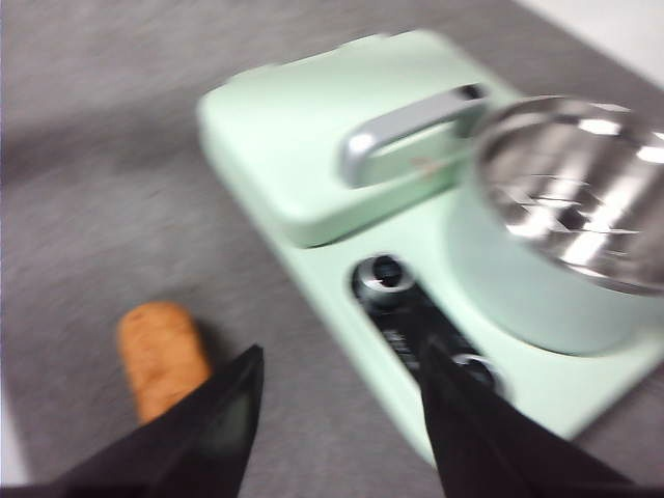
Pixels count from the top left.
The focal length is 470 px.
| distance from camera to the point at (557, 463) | 3 inches |
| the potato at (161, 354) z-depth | 12 inches |
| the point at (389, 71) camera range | 17 inches |
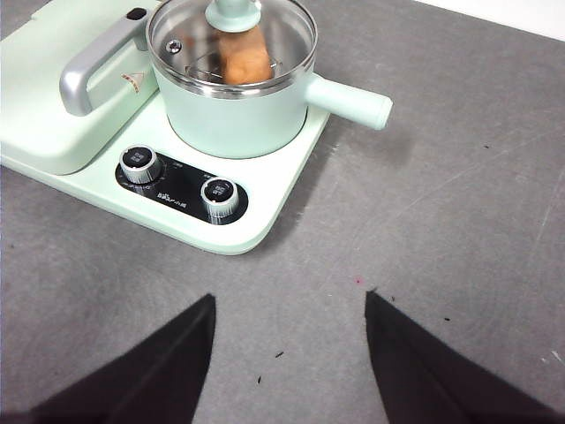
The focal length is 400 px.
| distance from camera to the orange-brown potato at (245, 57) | 14 inches |
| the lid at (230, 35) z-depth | 14 inches |
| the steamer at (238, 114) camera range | 14 inches |
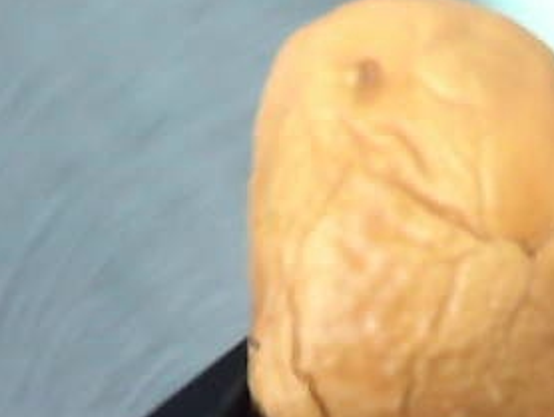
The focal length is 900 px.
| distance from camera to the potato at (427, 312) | 4 inches |
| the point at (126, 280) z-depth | 11 inches |
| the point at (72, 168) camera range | 11 inches |
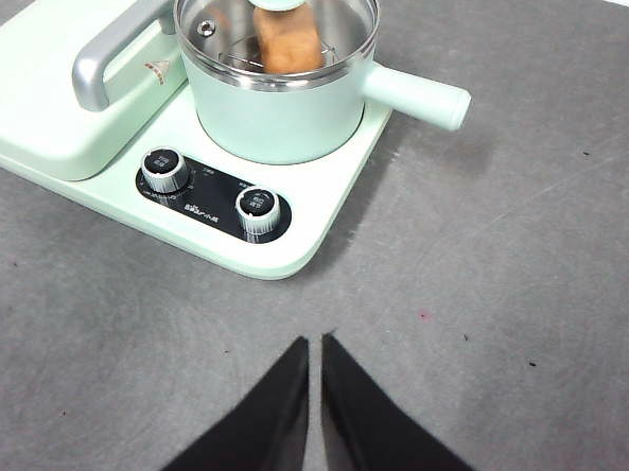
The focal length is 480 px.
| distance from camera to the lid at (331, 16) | 15 inches |
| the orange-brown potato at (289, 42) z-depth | 14 inches |
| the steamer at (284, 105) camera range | 14 inches |
